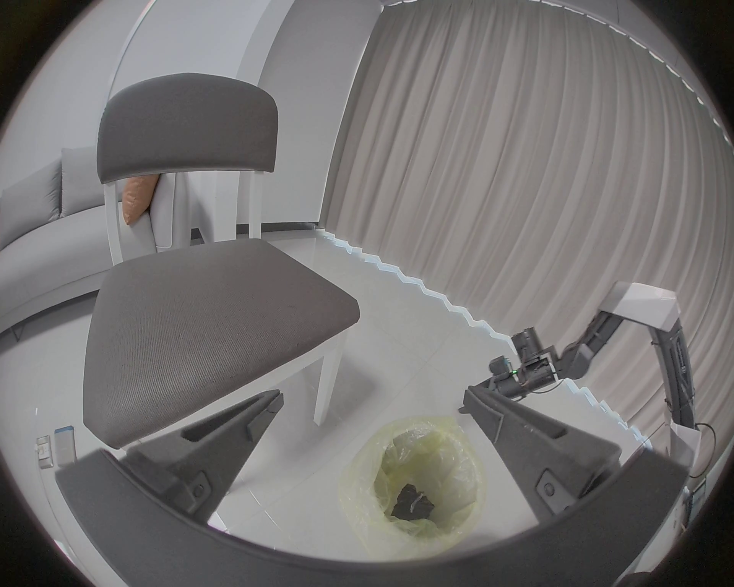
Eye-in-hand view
Q1. How far from the camera would you say the spot at (403,476) is, in meters? Reply in plain English.
A1. Relative to the camera, the spot at (403,476) sits at a depth of 0.362 m.

Q2. Tell me the distance between the camera and the spot at (251,284). In meters, please. Reply in plain English.
A2. The estimated depth of the spot at (251,284) from the camera is 0.280 m.

Q3. Tell me which of the spot at (439,393) and the spot at (529,167) sits nearer to the lens. Reply in plain English.
A3. In the depth comparison of the spot at (439,393) and the spot at (529,167), the closer one is the spot at (439,393).

